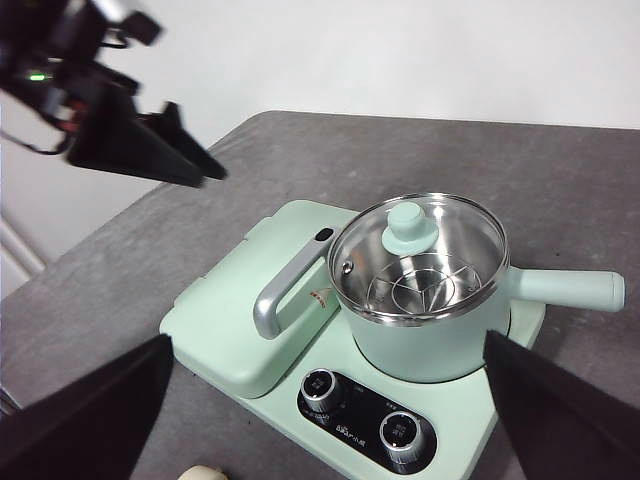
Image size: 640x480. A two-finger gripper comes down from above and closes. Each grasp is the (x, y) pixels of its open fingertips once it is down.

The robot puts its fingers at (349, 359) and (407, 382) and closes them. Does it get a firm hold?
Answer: No

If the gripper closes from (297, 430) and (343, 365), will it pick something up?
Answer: No

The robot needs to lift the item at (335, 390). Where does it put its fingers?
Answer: [[300, 414], [344, 374]]

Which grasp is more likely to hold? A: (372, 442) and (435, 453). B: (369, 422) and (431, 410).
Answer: A

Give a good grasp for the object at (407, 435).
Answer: [[373, 454], [443, 427]]

